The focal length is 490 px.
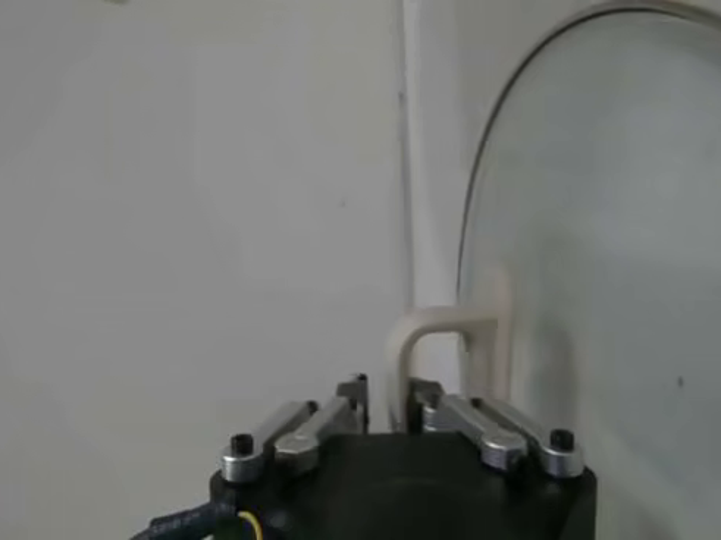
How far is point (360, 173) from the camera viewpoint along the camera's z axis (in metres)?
0.508

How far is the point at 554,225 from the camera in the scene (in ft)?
0.669

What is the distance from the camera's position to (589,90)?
6.78 inches

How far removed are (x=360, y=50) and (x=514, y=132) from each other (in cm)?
30.0

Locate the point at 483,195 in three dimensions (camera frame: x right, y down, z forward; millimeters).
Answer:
(71, -43, 282)

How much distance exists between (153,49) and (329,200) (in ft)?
0.726

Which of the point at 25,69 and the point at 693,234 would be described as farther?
the point at 25,69

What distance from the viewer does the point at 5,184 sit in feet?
1.556

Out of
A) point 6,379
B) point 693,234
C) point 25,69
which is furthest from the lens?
point 6,379

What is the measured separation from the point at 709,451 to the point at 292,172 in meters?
0.432

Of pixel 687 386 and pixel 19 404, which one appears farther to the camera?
pixel 19 404

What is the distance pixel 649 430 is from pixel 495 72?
0.188 m

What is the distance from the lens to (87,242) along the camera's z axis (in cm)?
49.3

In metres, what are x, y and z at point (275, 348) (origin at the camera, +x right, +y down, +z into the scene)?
(-0.094, 0.087, 0.535)

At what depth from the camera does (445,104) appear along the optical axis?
0.353 m

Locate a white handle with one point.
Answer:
[401,357]

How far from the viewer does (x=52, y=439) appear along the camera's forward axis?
531mm

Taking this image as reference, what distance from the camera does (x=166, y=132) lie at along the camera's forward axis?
480mm
